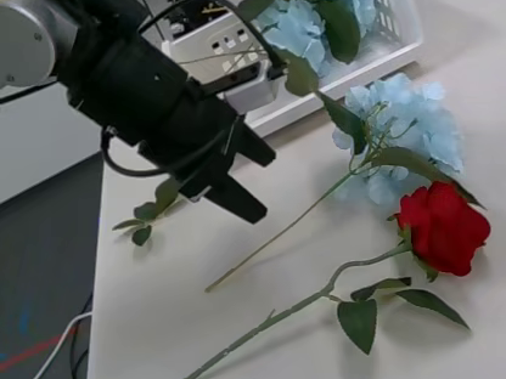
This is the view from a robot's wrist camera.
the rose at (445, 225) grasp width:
7.3 cm.
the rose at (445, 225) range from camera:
37.3 cm.
